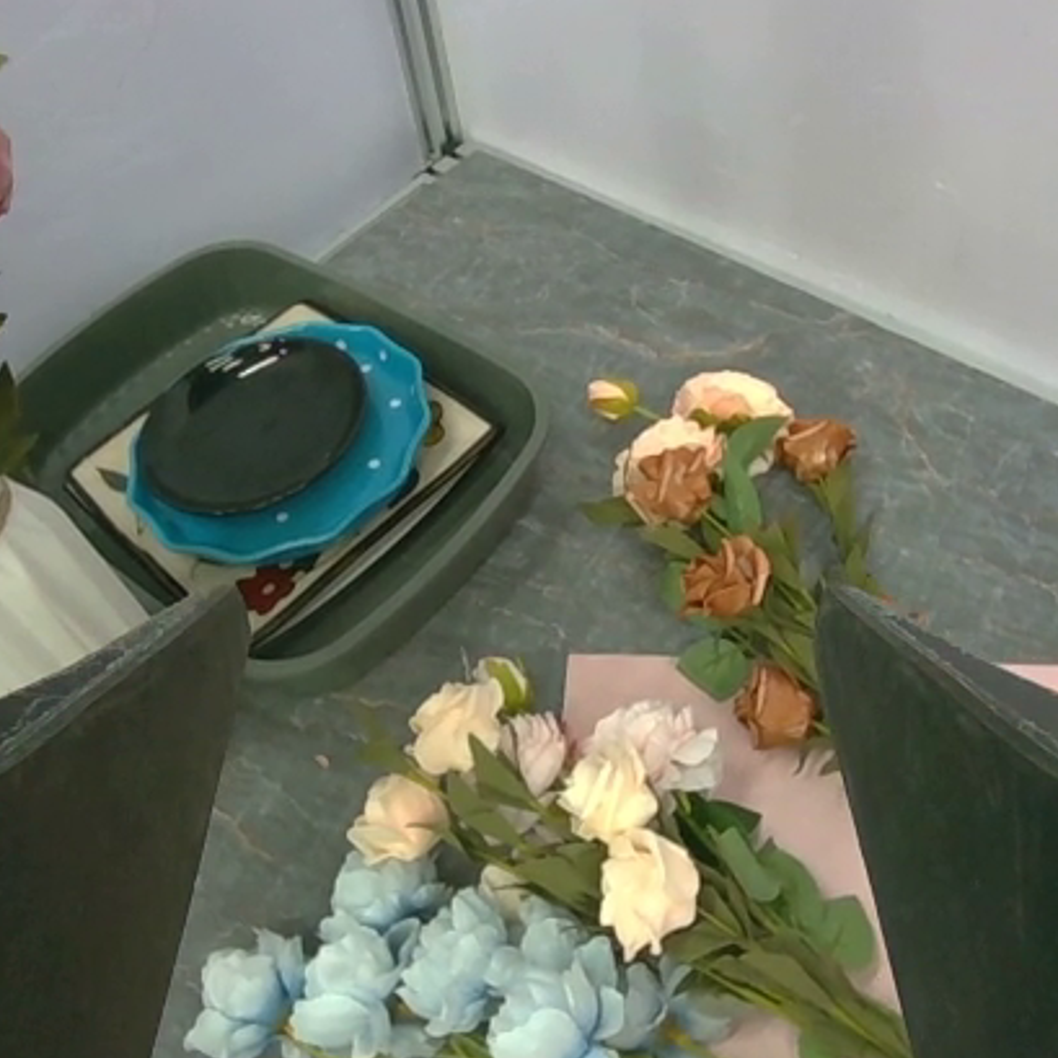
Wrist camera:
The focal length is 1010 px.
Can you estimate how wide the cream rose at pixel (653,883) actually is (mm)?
approx. 37 mm

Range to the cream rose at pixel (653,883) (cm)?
approx. 40.1 cm

